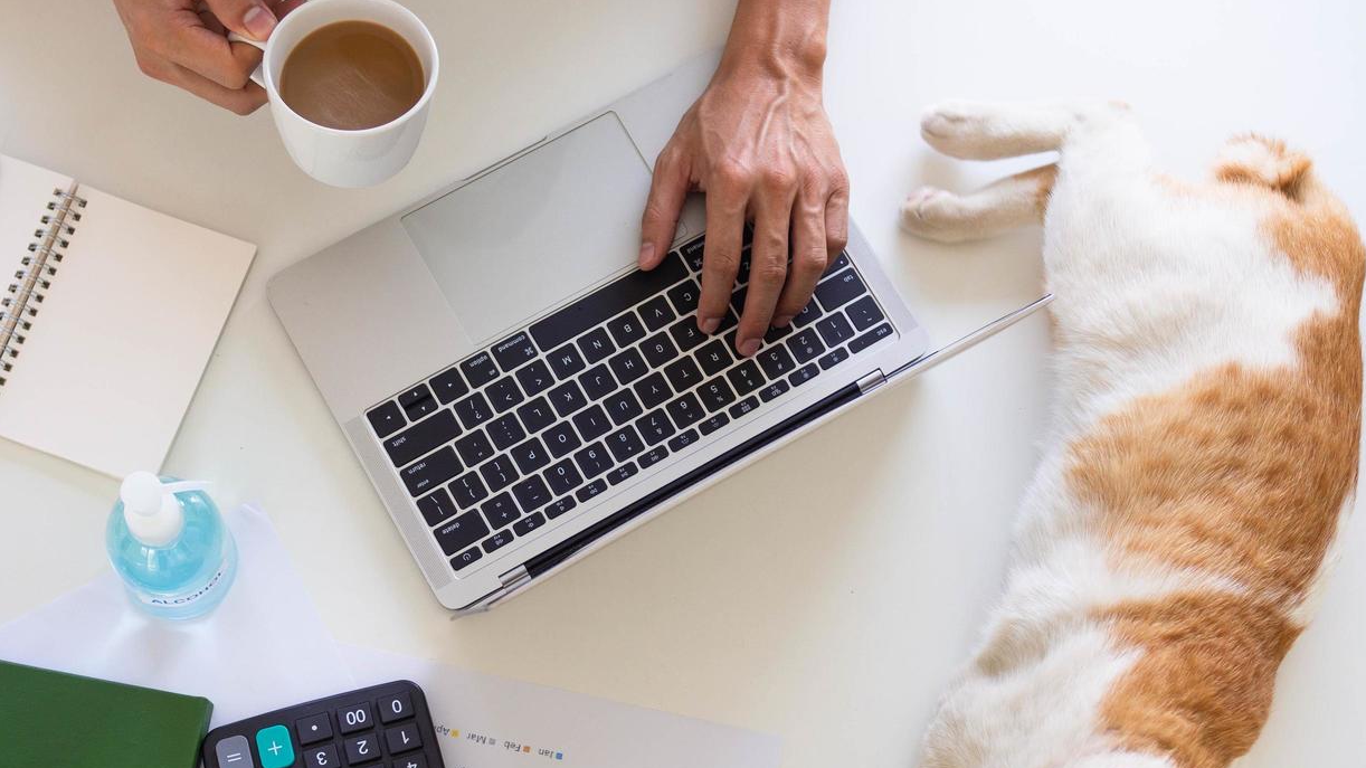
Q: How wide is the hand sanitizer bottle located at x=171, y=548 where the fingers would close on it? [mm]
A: 59 millimetres, roughly.
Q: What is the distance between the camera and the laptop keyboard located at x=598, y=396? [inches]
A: 31.2 inches, roughly.
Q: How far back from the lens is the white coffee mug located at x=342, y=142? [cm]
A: Around 66.7 centimetres.
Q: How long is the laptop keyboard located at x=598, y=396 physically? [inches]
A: About 10.6 inches, I think.
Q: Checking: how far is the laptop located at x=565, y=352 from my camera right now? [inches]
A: Roughly 31.4 inches.
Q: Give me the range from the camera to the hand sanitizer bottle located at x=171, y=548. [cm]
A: It's about 74.7 centimetres away.
